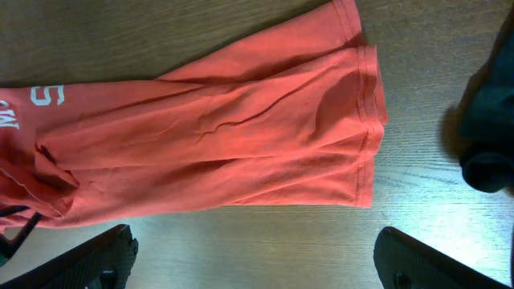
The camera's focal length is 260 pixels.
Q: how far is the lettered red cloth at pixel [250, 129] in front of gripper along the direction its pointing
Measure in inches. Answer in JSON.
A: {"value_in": 6.5}
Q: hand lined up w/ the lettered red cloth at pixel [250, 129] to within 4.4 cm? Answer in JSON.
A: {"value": true}
